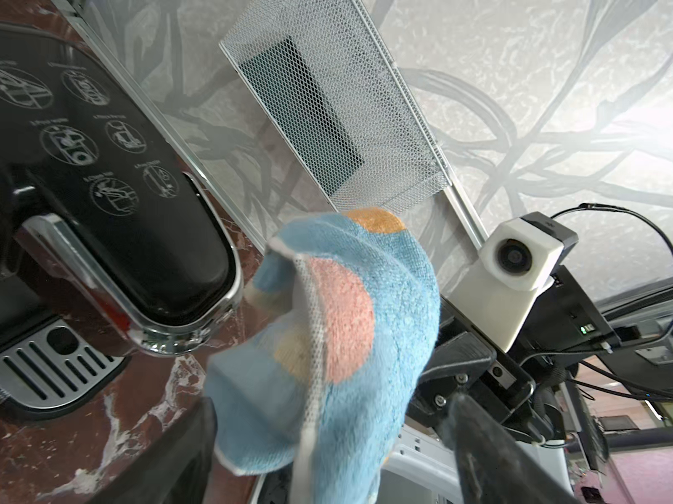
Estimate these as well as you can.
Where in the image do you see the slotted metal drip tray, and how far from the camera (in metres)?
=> (49, 371), 0.259 m
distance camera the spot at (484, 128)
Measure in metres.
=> The depth is 0.477 m.
